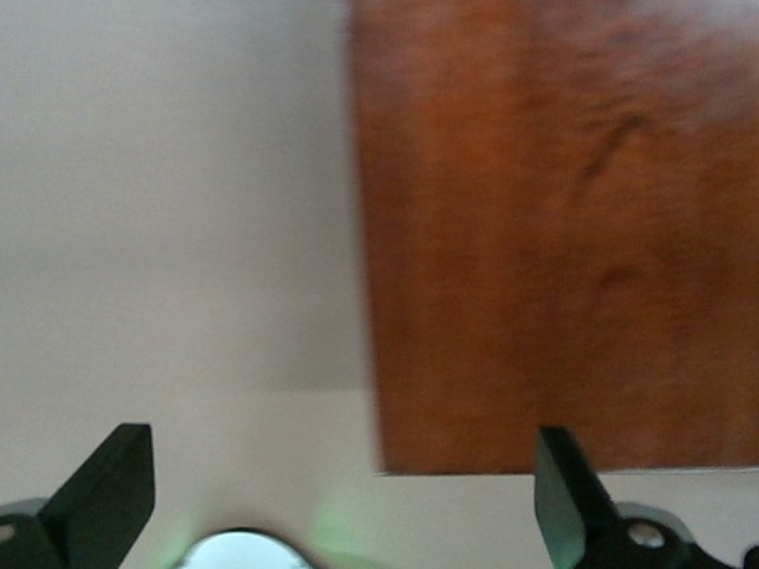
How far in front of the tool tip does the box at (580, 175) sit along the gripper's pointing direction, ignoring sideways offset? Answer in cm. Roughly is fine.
21 centimetres

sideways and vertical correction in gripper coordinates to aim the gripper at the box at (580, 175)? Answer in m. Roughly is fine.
0.12 metres to the right, then 0.07 metres up

